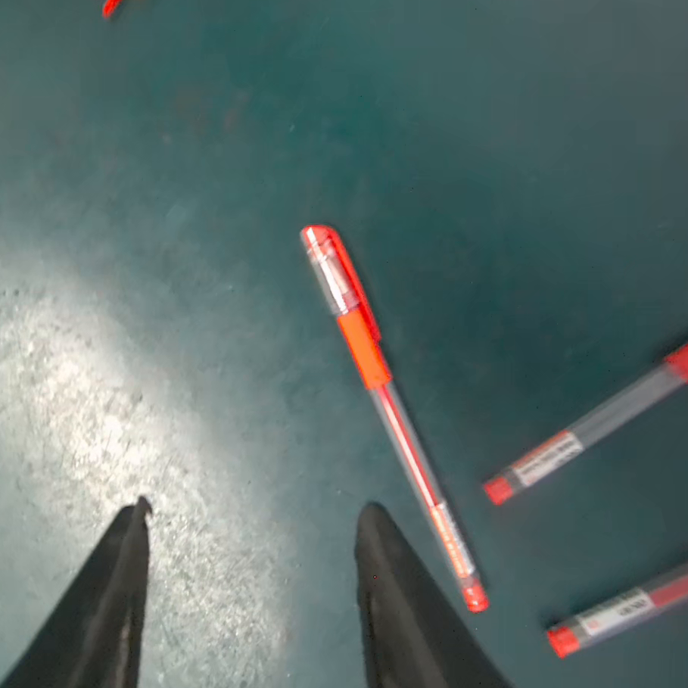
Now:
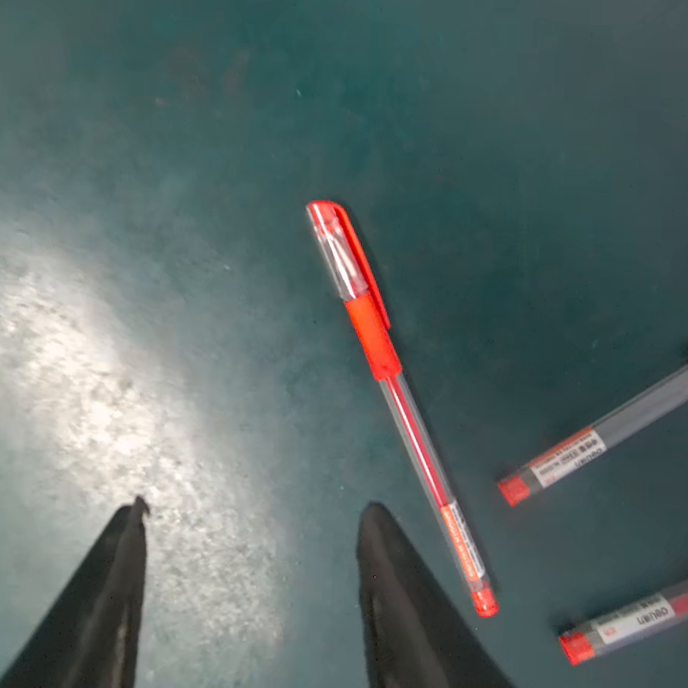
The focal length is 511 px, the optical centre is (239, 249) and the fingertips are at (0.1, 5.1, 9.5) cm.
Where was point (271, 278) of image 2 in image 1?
[269, 297]
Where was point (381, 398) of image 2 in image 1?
[373, 406]
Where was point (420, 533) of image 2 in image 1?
[414, 533]
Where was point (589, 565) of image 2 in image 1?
[572, 559]
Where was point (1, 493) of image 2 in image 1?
[21, 504]
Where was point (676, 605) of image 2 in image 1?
[654, 597]
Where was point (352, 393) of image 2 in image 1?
[346, 402]
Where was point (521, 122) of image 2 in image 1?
[495, 150]
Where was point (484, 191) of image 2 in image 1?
[463, 214]
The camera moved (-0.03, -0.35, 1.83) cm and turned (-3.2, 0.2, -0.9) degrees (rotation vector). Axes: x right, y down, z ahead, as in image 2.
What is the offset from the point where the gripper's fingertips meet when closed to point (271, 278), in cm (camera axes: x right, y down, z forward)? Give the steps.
Match in image 1: (269, 297)
Lens distortion: small
Corrected for the turn = (269, 297) rotated by (3.2, -0.2, 0.9) degrees = (267, 269)
Disparity in y = 269 - 278 = -9 px, too small to triangulate
Depth ≈ 19.9 cm
Right of the camera = (x - centre x) · depth / focal length = (271 - 239) · 19.9 / 511 = 1.2 cm
Down from the camera = (y - centre y) · depth / focal length = (278 - 249) · 19.9 / 511 = 1.1 cm
Offset = (right, down, depth) - fingertips = (1.2, 1.1, 19.9) - (0.1, 5.1, 9.5) = (1.1, -4.0, 10.4) cm
Between the fingers? no
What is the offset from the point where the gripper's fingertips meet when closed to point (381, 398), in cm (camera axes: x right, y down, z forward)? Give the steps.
Match in image 1: (373, 406)
Lens distortion: small
Corrected for the turn = (373, 406) rotated by (3.2, -0.2, 0.9) degrees = (367, 377)
Disparity in y = 377 - 398 = -21 px
Pixels from centre = 377 - 249 = 128 px
Depth = (focal length · move down - pixels from centre · move ahead) / disparity = (511 · (-0.35) - 128 · 1.83) / (-21) = (-178.85 - 234.24) / (-21) = -413.09 / (-21) = 19.7 cm
Right of the camera ≈ 5.5 cm
Down from the camera ≈ 5.4 cm
Offset = (right, down, depth) - fingertips = (5.5, 5.4, 19.7) - (0.1, 5.1, 9.5) = (5.4, 0.3, 10.2) cm
Between the fingers? no
